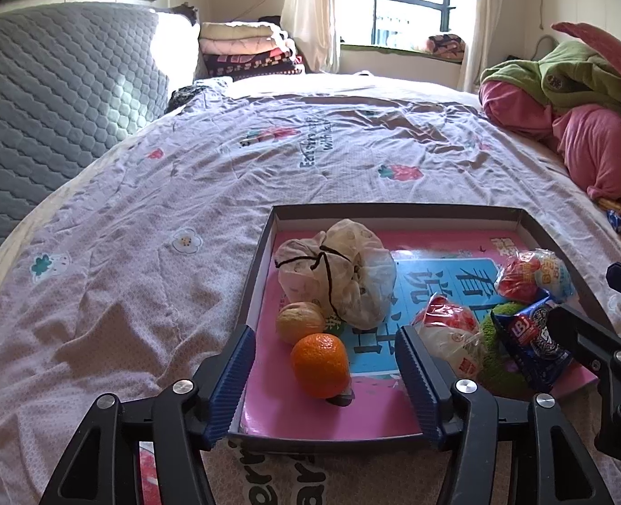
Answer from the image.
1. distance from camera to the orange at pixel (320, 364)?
5.8 in.
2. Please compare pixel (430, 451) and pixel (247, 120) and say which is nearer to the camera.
Pixel (430, 451).
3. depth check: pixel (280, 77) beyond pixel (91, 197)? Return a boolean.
True
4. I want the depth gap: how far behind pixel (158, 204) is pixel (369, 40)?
87.6 in.
